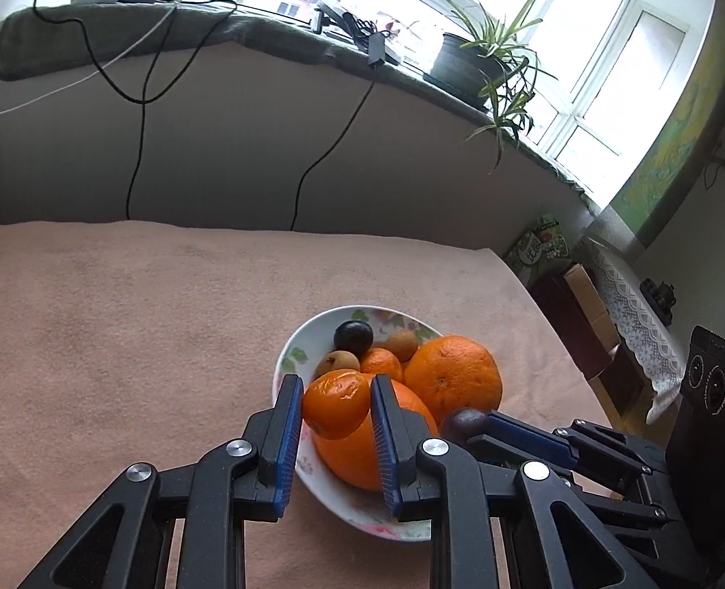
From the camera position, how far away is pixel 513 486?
0.068 metres

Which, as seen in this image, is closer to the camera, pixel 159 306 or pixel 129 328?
pixel 129 328

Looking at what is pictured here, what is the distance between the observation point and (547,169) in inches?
26.96

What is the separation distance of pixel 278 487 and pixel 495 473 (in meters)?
0.055

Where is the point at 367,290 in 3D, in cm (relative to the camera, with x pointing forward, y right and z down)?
(33.2, 0.5, -0.4)

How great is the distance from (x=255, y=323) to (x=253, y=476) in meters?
0.183

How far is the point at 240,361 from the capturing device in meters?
0.216

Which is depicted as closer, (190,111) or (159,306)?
(159,306)

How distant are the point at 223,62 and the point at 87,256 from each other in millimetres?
252

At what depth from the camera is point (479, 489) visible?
64 millimetres

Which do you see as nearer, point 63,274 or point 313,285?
point 63,274

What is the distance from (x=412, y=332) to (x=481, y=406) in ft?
0.309

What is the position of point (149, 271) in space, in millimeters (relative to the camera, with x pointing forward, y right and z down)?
(225, -167, -18)

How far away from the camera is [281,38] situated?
293mm

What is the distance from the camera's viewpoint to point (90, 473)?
0.117m

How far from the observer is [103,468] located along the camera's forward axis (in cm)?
12.4

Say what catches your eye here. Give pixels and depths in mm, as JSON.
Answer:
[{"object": "small mandarin", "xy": [335, 402], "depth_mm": 113}]

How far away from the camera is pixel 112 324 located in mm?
182
